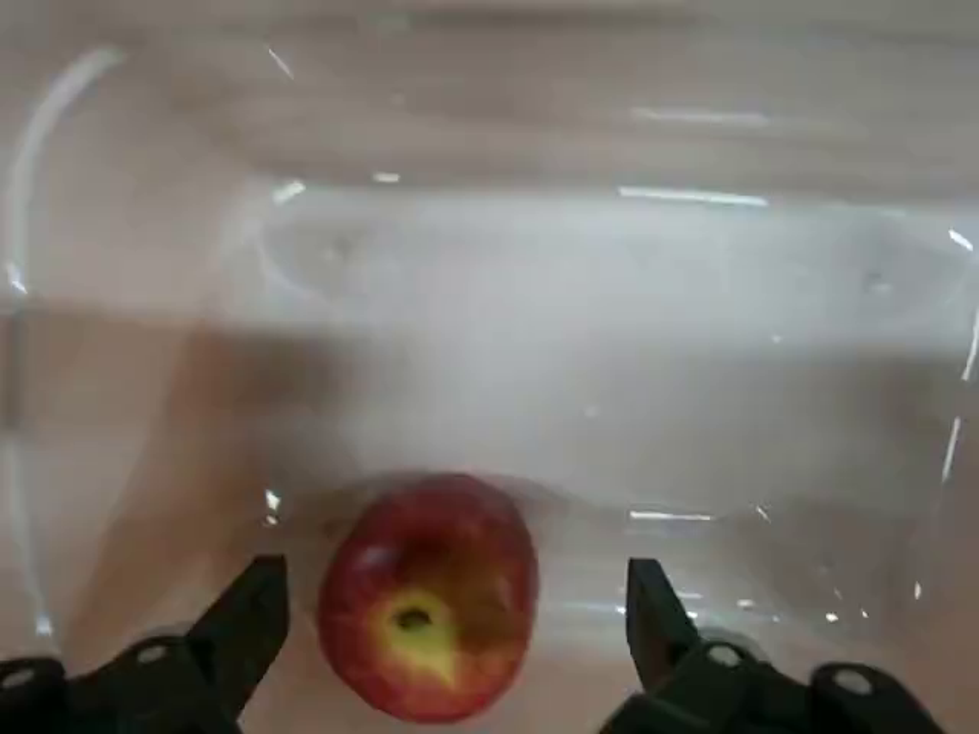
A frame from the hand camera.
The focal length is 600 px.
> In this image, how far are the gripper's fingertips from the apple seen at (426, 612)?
0.038 meters
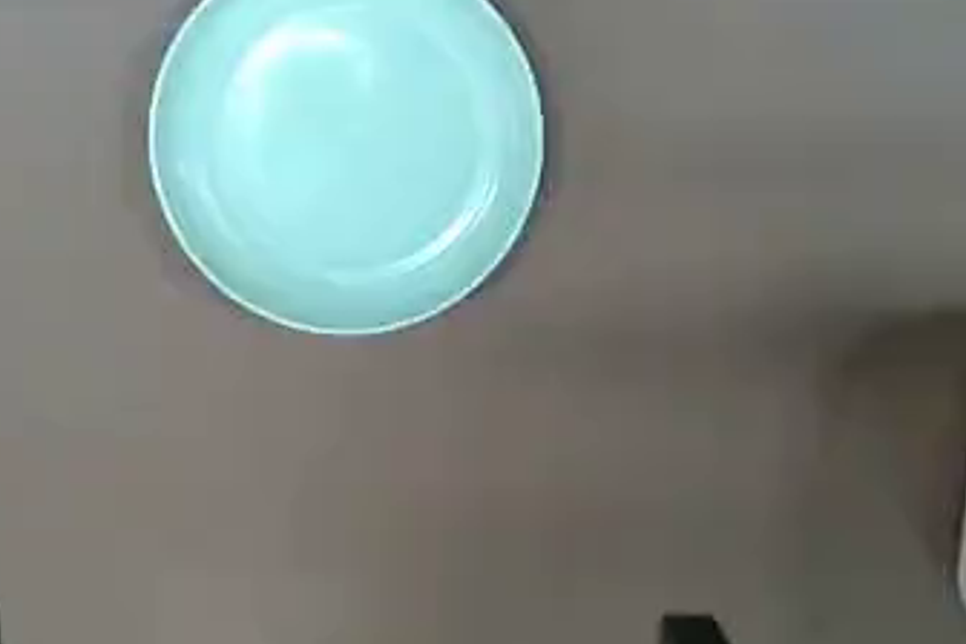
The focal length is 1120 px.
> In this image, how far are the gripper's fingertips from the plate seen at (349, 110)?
0.441 meters
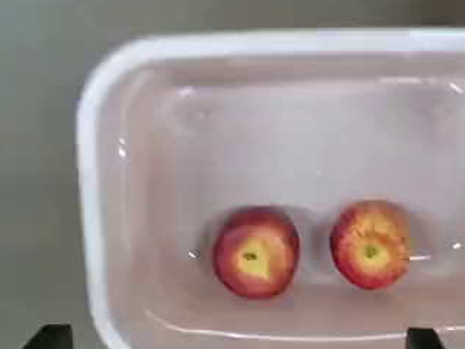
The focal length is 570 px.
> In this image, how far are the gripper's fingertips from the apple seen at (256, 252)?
0.300 meters
